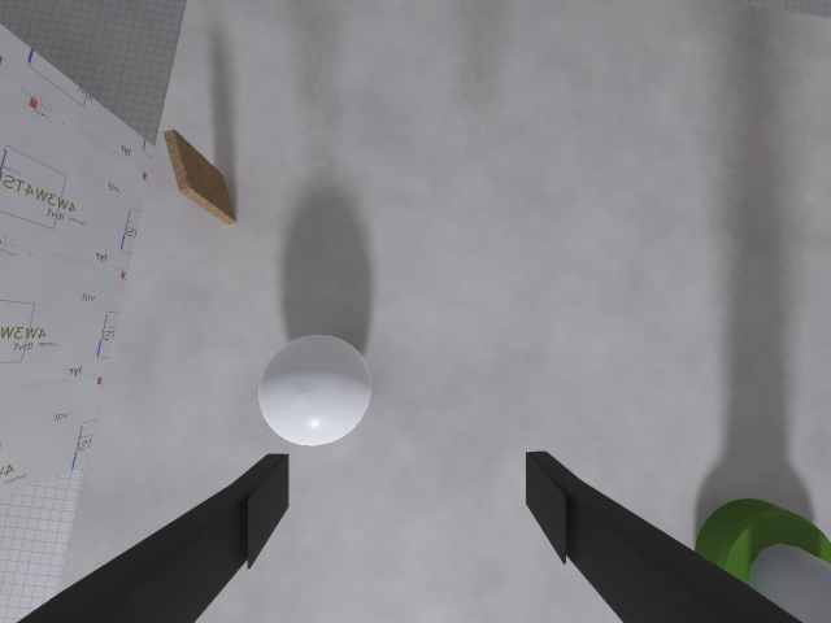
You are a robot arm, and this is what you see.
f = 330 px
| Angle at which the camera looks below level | 84° |
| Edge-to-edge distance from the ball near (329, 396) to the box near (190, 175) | 10 centimetres |
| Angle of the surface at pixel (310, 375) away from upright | 69° |
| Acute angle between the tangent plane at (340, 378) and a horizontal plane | 39° |
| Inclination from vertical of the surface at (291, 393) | 80° |
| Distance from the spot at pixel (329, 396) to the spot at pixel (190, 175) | 16 centimetres |
